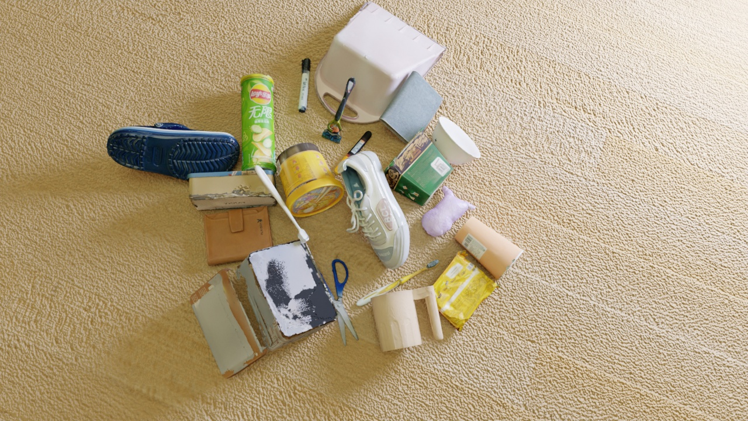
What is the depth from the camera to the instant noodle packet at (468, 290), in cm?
106.4
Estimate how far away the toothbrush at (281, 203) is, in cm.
103.3
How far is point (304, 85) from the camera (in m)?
1.181
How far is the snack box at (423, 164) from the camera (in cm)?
109.3
